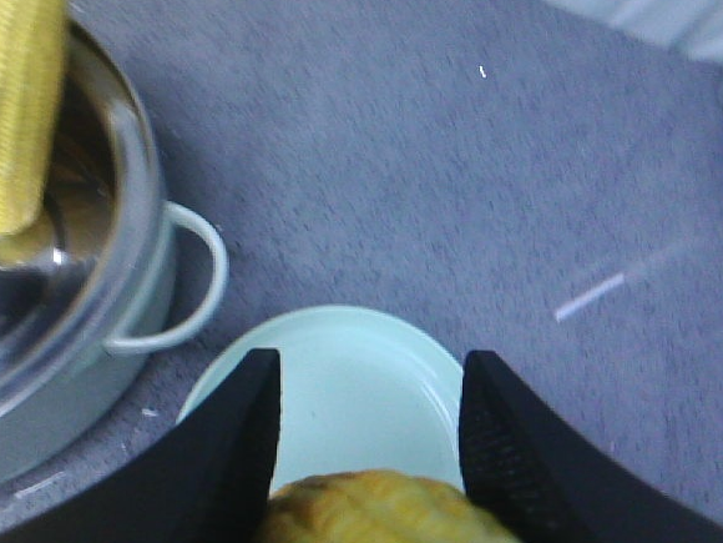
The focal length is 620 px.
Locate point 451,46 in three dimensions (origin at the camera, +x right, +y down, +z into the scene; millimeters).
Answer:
(81, -200, 540)

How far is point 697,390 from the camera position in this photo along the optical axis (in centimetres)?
47.2

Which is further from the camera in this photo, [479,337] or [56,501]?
[479,337]

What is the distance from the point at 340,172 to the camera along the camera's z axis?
467 mm

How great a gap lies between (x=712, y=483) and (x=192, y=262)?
0.398 metres

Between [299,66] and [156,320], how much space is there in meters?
0.263

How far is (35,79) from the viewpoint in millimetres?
280

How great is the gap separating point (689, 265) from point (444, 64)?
26.9 cm

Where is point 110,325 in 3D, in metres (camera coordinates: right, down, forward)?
(-0.107, 0.023, 0.269)

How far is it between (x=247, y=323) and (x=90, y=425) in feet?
0.357

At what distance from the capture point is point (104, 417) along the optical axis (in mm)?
372

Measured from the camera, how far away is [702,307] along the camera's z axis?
50.1 centimetres

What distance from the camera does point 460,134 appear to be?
50.7 centimetres

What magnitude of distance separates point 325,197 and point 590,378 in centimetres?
23.6

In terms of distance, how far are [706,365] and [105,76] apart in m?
0.465

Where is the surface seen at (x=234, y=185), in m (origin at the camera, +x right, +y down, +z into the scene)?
(-0.091, -0.062, 0.443)

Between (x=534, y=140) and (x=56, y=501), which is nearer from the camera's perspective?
(x=56, y=501)

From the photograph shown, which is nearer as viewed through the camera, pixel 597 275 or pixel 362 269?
pixel 362 269

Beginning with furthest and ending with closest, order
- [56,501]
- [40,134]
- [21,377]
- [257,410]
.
[56,501] → [40,134] → [21,377] → [257,410]

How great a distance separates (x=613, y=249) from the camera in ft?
1.647

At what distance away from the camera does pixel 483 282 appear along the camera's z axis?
0.462 metres

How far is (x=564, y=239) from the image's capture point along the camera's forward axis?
19.44 inches

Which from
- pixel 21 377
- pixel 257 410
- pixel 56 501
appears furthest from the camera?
pixel 56 501
